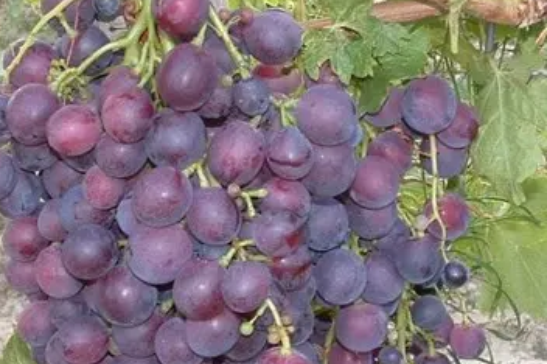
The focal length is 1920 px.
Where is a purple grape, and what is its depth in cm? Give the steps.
Position in the image: (187, 77)
Edges: (173, 108), (199, 47)
Size in the image = √((199 - 173)² + (108 - 47)²) = 66 px
Actual size ≈ 2.3 cm
Distance = focal length · actual size / size in the image = 1920 · 2.3 / 66 = 66.9 cm
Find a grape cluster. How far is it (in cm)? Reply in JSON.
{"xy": [240, 268], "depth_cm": 68.2}
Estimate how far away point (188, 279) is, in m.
0.69
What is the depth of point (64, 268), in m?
0.72
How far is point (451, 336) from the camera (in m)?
0.83
